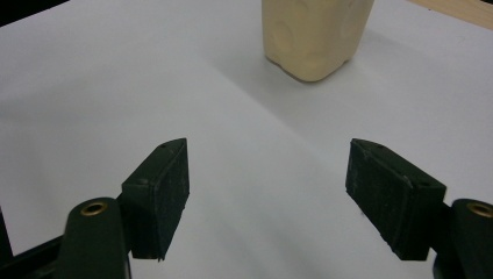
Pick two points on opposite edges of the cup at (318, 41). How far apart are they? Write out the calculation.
Real size ≈ 9.4 cm
Opposite edges: (263, 41), (359, 41)
Size in the image = 359 - 263 = 96 px
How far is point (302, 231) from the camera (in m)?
0.180
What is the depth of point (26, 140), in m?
0.251
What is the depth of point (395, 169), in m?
0.075
